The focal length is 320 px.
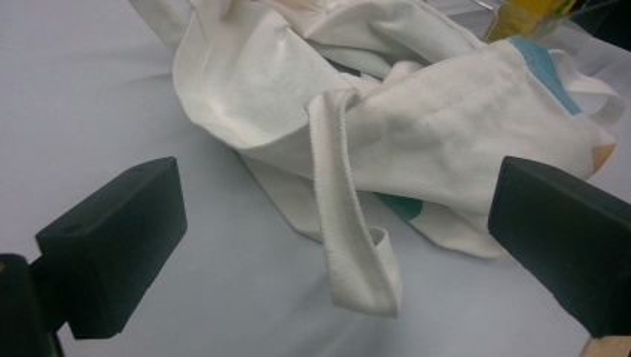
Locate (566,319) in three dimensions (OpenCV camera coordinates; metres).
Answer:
(0.141, 0.079, 0.181)

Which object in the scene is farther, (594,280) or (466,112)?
(466,112)

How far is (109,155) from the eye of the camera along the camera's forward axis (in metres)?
0.20

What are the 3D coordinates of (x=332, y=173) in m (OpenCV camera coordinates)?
(0.006, -0.002, 0.123)

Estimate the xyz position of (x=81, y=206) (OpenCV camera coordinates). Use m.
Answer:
(-0.046, 0.005, 0.062)

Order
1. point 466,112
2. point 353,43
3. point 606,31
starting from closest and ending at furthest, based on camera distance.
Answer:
point 466,112, point 353,43, point 606,31

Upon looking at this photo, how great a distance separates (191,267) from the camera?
16.2cm

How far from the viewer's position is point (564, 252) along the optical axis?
0.07 m

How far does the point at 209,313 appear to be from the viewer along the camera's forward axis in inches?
5.86

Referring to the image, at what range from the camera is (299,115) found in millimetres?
199

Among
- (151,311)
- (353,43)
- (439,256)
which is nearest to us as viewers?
(151,311)

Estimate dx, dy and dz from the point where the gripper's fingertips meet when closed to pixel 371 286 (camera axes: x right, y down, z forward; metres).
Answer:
(0.016, 0.044, 0.010)

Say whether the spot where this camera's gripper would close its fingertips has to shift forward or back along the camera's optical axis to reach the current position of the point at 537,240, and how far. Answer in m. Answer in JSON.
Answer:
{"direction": "back", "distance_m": 0.032}

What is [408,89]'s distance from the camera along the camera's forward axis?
0.16 meters

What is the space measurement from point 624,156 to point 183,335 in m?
0.40

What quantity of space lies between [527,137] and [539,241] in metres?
0.13

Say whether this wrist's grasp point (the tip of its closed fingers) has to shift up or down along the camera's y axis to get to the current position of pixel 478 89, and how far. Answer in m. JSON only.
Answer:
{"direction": "up", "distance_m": 0.043}

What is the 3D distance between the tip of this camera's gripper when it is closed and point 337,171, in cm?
1.6

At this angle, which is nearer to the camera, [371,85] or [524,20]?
[371,85]

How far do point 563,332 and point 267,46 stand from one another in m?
0.25

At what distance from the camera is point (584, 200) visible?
0.216ft

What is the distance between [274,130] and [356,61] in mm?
146

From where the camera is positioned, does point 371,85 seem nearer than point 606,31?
Yes

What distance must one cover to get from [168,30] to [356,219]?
22.4 cm

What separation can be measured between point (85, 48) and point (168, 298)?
0.25 metres

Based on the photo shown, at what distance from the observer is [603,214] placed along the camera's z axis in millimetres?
62

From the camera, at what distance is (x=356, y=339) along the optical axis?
15.3cm
